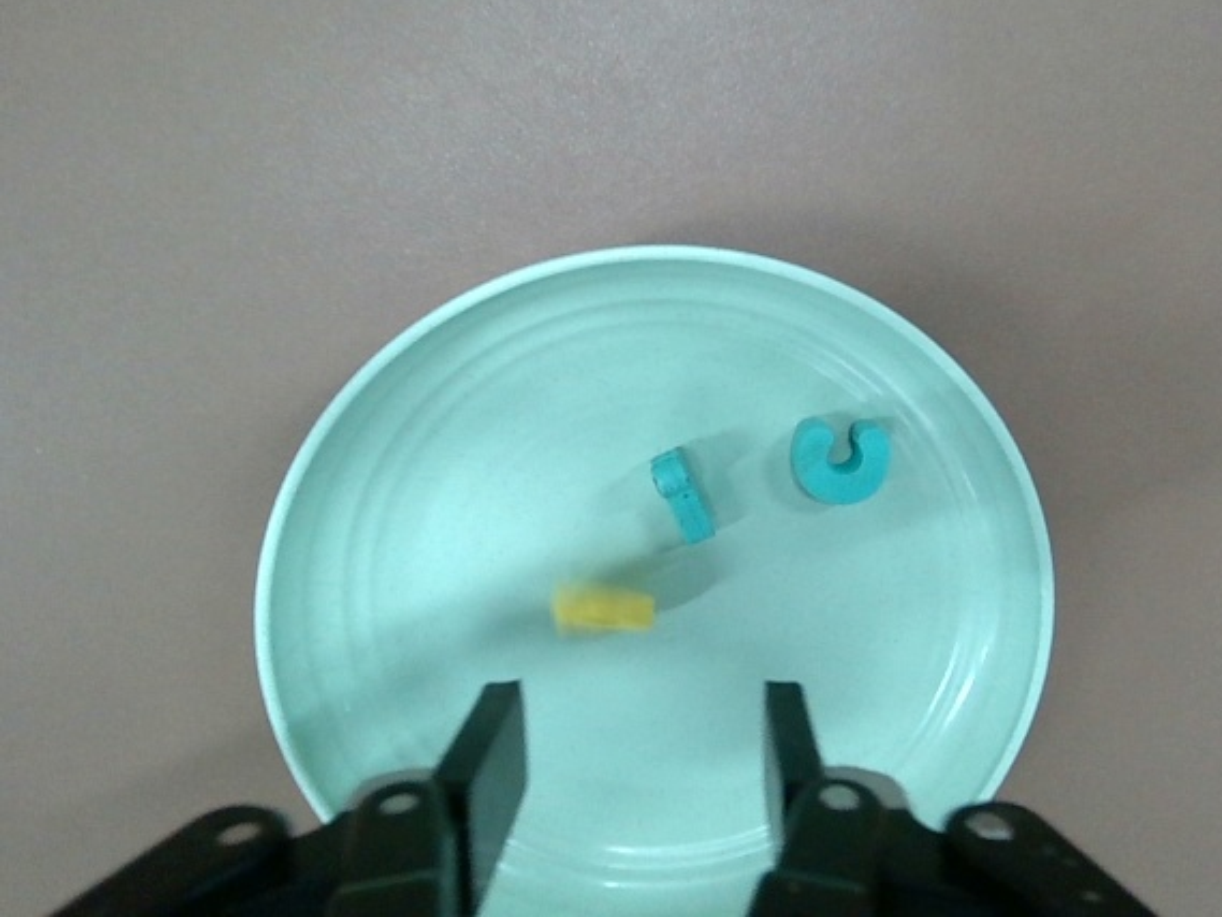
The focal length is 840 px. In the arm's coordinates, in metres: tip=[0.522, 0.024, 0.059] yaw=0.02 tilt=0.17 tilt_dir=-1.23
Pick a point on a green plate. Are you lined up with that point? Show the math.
Green plate: pixel (469, 477)
Where the gripper would land: (642, 585)
Gap right in the image ≈ -0.044 m
Gap up in the image ≈ 0.033 m
Image right, in the arm's axes = (cos(yaw), sin(yaw)) = (cos(0.02), sin(0.02)) = (1.000, 0.020)
Image up, in the arm's axes = (-sin(yaw), cos(yaw)) = (-0.020, 1.000)
Move = gap right * image right + gap up * image up = -0.044 * (1.000, 0.020) + 0.033 * (-0.020, 1.000) = (-0.045, 0.032) m
Goal = tip + move = (0.522, 0.024) + (-0.045, 0.032) = (0.477, 0.056) m
Distance to move = sqrt((-0.045)^2 + 0.032^2) = 0.055 m
Lined up (within 0.02 m)? 0.055 >= 0.02, so no
